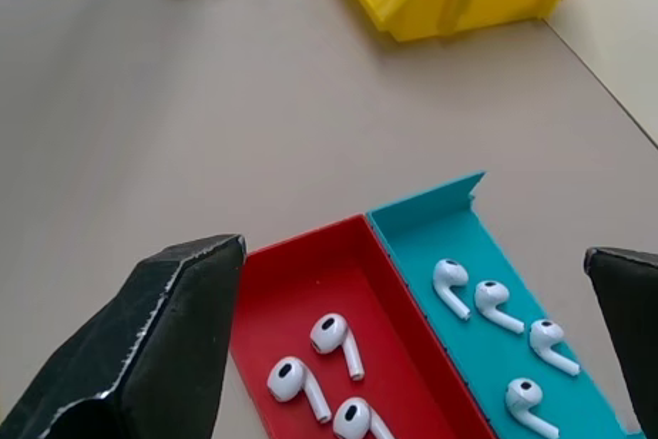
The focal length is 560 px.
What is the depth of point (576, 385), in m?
0.263
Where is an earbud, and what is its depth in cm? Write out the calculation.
Position in the image: (291, 376)
Edge pixels: (275, 365), (329, 420)
Size in pixels = sqrt((329 - 275)^2 + (420 - 365)^2) = 77 px
Physical size ≈ 3.1 cm
Depth = focal length * physical size / size in pixels = 560 * 3.1 / 77 = 22.5 cm
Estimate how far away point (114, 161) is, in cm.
28.2
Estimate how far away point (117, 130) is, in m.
0.293
